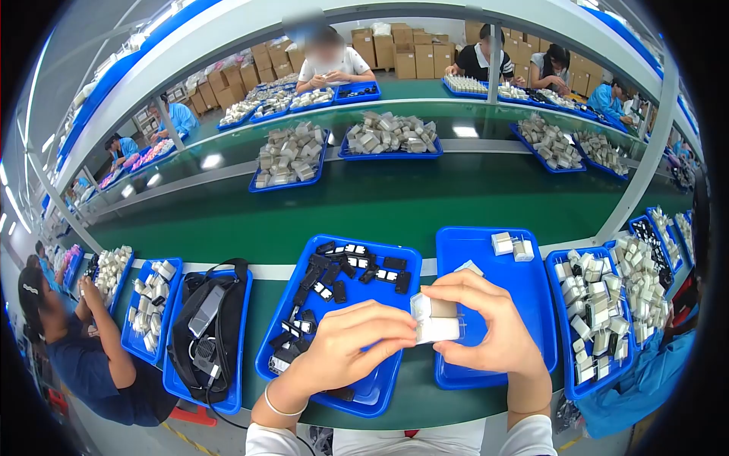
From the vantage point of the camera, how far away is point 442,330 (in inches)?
7.42

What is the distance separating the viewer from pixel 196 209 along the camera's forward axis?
85.3 centimetres

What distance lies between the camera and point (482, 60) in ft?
3.613

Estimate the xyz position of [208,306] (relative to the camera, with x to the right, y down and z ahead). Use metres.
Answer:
(-0.314, 0.178, 0.405)

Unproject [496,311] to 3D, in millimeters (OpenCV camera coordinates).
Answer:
(117, 72, 156)

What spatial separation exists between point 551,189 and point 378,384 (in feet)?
2.477

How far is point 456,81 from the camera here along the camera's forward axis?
3.431 ft

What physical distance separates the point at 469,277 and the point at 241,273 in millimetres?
462

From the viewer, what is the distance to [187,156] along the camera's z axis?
51.95 inches

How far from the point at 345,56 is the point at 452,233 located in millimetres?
1431

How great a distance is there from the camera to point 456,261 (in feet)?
1.401

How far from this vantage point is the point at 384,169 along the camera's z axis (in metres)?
0.767

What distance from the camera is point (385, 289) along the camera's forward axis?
436 mm

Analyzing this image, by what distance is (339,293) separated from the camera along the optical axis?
0.446 meters

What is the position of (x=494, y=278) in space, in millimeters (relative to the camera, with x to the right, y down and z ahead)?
(293, 113, 414)
